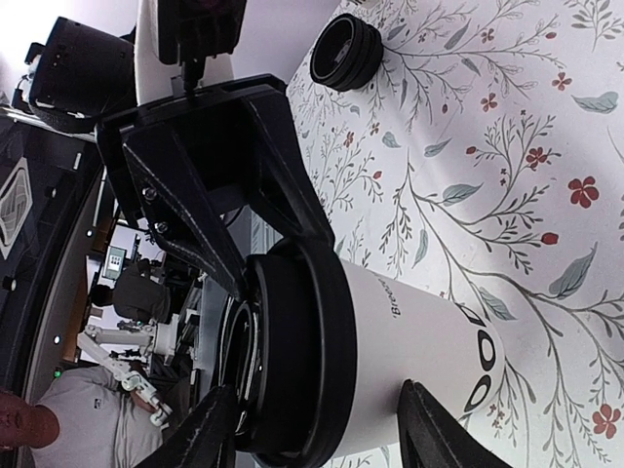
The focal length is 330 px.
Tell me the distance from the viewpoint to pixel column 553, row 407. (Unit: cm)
10.8 centimeters.
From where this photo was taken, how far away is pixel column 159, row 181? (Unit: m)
0.114 meters.
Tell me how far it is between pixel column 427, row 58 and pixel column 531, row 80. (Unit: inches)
4.7 inches.
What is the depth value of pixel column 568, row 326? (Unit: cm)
11.5 centimeters.
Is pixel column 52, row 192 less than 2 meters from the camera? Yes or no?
No.
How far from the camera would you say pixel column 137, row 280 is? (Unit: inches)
107.7 inches.
